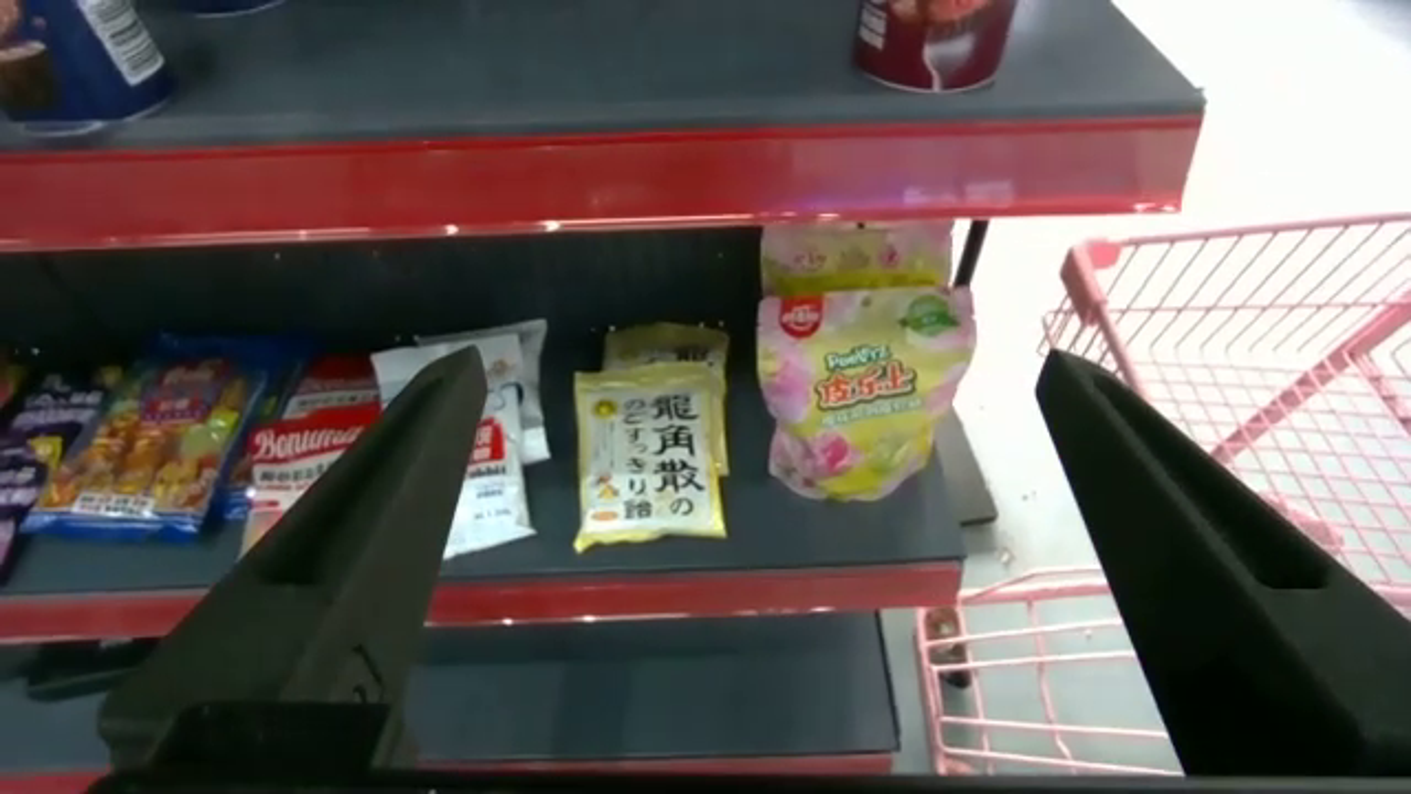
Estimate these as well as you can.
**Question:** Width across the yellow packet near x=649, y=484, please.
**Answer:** 12.4 centimetres

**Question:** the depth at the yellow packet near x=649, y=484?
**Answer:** 65.8 centimetres

